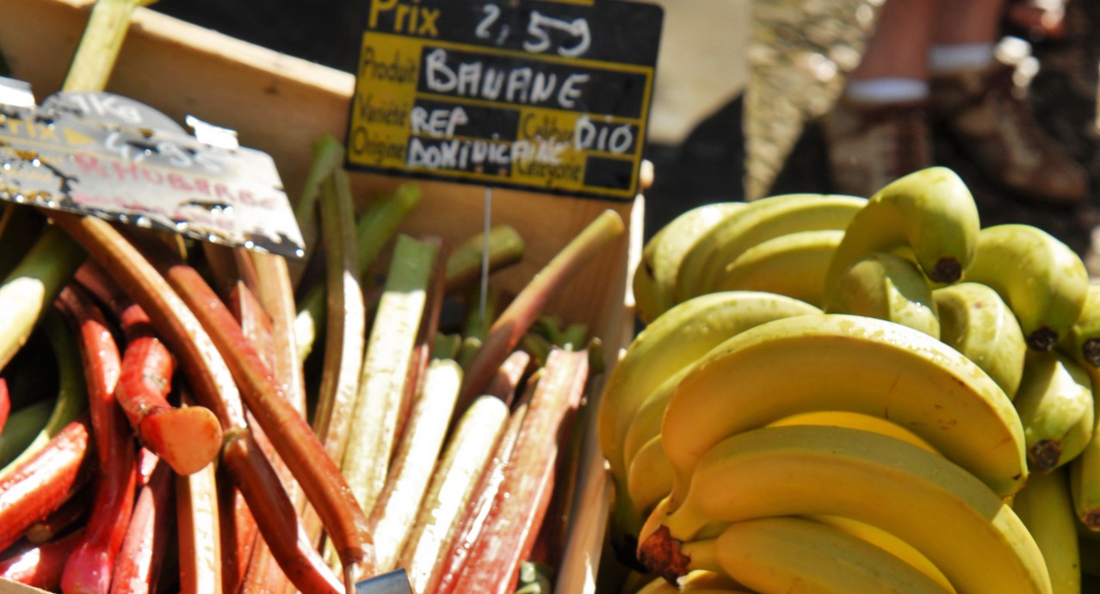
[request] Could you figure out which of the red rhubarb stalk at pixel (153, 384) and the shoe at pixel (1005, 134) is farther away?
[reply] the shoe
[request] What is the true 3D distance from the shoe at pixel (1005, 134) to the green rhubarb stalk at pixel (340, 319) in cm?
[reply] 107.3 centimetres
[request] depth of the pale rhubarb stalk at pixel (387, 368)
[cm]
[reply] 99.3 centimetres
